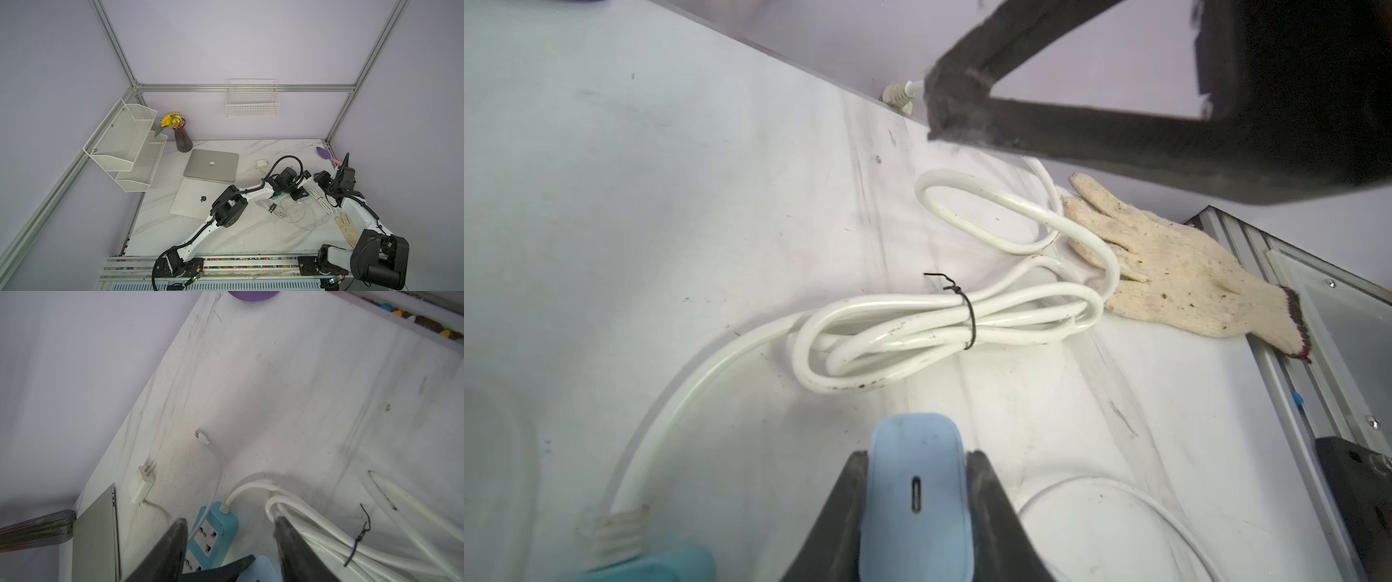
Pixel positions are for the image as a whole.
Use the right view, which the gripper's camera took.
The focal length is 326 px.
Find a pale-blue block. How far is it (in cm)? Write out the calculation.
Pixel: (914, 498)
Opposite edges: (866, 497), (967, 497)
Size in the image = 967 - 866 = 101 px
Real size ≈ 2.5 cm
Distance = focal length × real size / size in the image = 326 × 2.5 / 101 = 8.1 cm
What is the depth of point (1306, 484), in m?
0.207
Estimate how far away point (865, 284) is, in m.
0.182
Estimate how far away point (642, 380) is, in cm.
13.2
